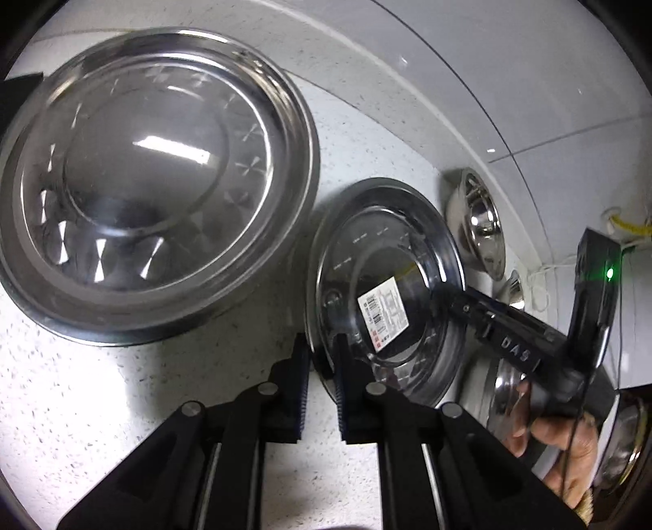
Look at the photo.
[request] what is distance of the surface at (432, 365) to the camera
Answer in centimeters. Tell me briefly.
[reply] The surface at (432, 365) sits 17.7 cm from the camera.
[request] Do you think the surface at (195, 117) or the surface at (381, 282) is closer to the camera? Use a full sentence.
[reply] For the surface at (195, 117) versus the surface at (381, 282), closer to the camera is the surface at (195, 117).
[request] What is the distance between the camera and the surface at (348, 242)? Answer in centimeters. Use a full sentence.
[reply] The estimated depth of the surface at (348, 242) from the camera is 15.5 cm.
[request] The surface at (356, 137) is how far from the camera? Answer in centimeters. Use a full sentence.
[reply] From the viewpoint of this photo, the surface at (356, 137) is 17.1 cm away.
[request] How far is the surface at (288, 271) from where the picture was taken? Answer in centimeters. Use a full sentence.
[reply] Seen from the camera, the surface at (288, 271) lies at a depth of 12.8 cm.
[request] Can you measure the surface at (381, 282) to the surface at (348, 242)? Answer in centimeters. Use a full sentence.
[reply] The surface at (348, 242) lies at a distance from the surface at (381, 282) of about 3.7 cm.
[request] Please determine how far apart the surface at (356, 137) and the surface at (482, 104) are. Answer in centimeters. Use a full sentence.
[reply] The surface at (482, 104) lies at a distance from the surface at (356, 137) of about 11.8 cm.
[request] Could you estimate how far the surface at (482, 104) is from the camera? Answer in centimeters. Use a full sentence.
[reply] The distance from the camera to the surface at (482, 104) comes out to 14.2 cm.
